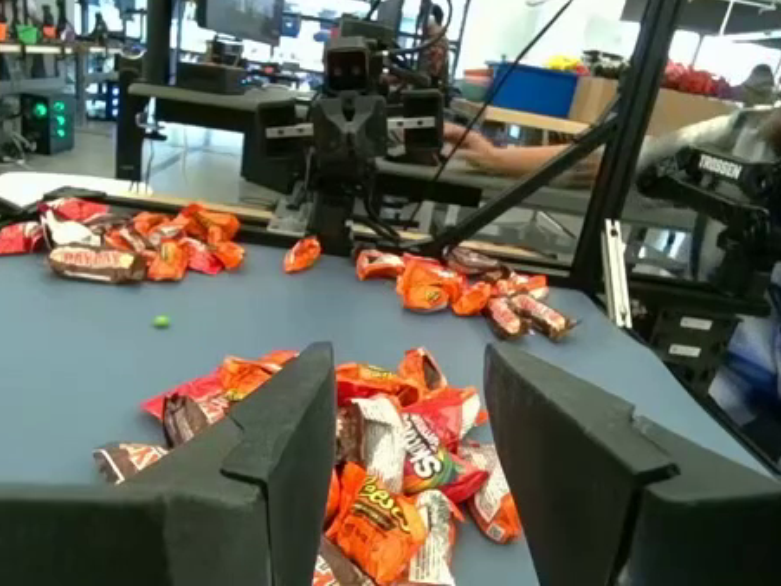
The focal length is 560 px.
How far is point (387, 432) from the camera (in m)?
0.335
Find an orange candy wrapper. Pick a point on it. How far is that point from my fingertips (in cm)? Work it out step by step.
Where the fingertips would meet: at (411, 377), depth ≈ 11.0 cm
Orange candy wrapper: at (380, 533), depth ≈ 27.6 cm
Ahead = object depth - fingertip depth = 27.6 - 11.0 = 16.6 cm
Right of the fingertips ≈ 0.0 cm
Down from the fingertips ≈ 10.6 cm
Total distance = √(ahead² + right² + down²) = √(16.6² + 0.0² + 10.6²) = 19.7 cm
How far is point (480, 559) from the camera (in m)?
0.305
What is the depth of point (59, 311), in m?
0.494
